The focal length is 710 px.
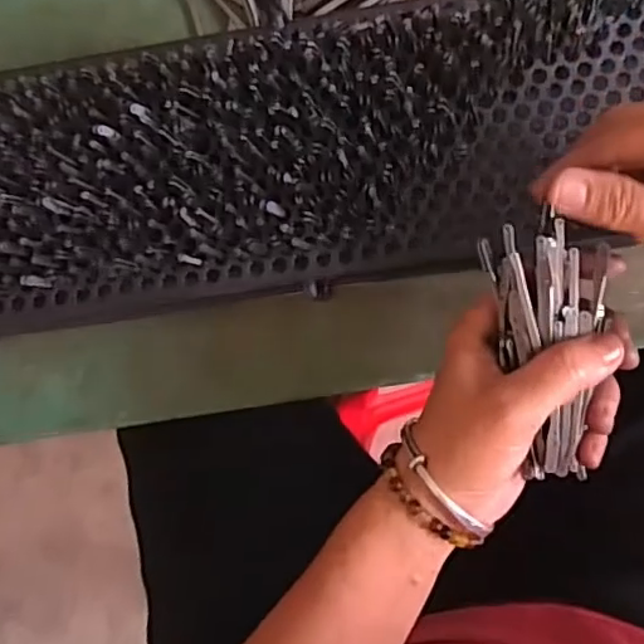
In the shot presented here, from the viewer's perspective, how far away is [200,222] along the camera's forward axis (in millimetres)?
364

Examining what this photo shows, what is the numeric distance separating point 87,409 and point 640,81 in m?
0.38

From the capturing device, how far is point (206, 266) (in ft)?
1.24

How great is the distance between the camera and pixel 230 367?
447 millimetres

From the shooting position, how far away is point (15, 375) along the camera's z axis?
47.6 cm

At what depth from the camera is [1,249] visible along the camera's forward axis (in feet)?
1.26

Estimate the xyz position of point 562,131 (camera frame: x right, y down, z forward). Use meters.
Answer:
(0.124, -0.098, 0.341)

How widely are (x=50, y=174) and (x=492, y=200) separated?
0.23 metres

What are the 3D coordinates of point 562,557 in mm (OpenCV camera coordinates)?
(149, 140, 437)

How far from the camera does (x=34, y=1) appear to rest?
0.47 meters

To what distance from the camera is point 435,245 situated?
0.35 metres

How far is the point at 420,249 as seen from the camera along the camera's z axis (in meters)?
0.35

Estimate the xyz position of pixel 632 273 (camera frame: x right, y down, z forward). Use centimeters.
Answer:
(18.1, -2.9, 39.2)

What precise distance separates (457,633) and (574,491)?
130 millimetres

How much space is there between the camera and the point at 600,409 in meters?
0.30
